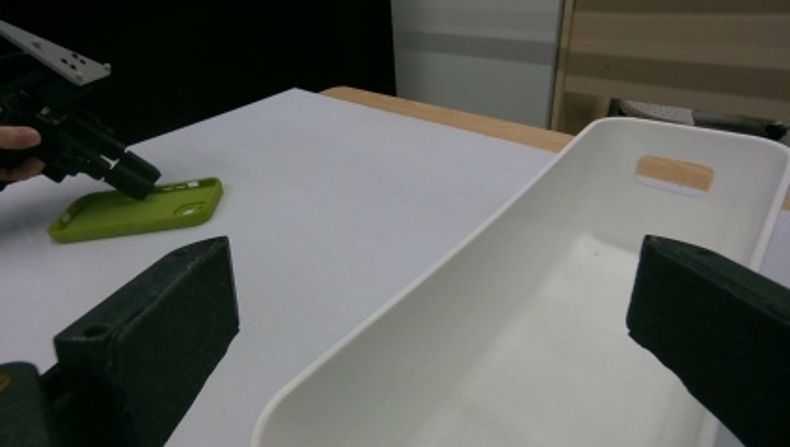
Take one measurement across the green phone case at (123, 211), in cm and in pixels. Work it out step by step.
Physical size ≈ 15.5 cm
Edge pixels: (53, 221), (219, 199)
Size in the image = sqrt((219 - 53)^2 + (221 - 199)^2) = 167 px
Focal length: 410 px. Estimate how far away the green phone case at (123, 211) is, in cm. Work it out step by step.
Depth = focal length * physical size / size in the image = 410 * 15.5 / 167 = 38.1 cm
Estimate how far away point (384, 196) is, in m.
0.39
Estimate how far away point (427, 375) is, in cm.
18.4
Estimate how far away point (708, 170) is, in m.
0.40
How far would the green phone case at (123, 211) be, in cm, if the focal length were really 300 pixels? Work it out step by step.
Depth = focal length * physical size / size in the image = 300 * 15.5 / 167 = 27.8 cm
